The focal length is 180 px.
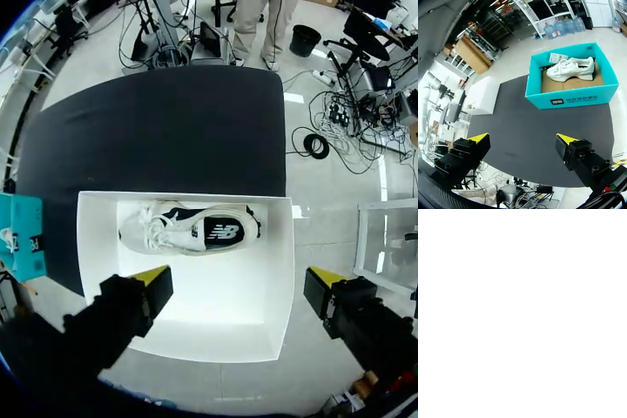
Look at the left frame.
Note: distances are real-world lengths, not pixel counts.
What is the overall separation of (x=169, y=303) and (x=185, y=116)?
45.7 centimetres

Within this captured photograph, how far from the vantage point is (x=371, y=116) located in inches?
35.78

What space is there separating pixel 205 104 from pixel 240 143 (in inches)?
5.69

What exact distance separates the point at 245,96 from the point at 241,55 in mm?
1176

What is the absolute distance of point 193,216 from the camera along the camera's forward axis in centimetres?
30.9

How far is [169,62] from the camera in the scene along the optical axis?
104.4cm

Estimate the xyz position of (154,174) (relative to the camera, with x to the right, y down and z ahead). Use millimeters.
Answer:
(-130, -79, 415)

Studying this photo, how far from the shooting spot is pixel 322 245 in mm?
1073

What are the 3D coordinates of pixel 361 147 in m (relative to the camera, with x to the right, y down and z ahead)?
(1.206, -0.506, 1.028)

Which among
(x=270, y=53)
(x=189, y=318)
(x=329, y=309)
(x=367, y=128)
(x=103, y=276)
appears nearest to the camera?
(x=329, y=309)

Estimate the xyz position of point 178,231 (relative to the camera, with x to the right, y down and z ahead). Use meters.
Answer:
(-0.052, 0.038, 0.313)

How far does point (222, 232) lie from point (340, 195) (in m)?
1.159

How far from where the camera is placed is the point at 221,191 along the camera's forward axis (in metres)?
0.397

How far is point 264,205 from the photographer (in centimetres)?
37.9

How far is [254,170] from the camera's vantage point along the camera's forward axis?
389mm

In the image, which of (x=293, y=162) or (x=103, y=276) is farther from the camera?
(x=293, y=162)

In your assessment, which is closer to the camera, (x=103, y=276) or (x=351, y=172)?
(x=103, y=276)

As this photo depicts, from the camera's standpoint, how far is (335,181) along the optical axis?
1070mm

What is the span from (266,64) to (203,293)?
1.660 meters

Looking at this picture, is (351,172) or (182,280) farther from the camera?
(351,172)

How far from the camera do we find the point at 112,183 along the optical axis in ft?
1.408

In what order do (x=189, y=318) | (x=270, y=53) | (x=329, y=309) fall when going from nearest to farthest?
1. (x=329, y=309)
2. (x=189, y=318)
3. (x=270, y=53)

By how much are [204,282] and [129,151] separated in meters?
0.366
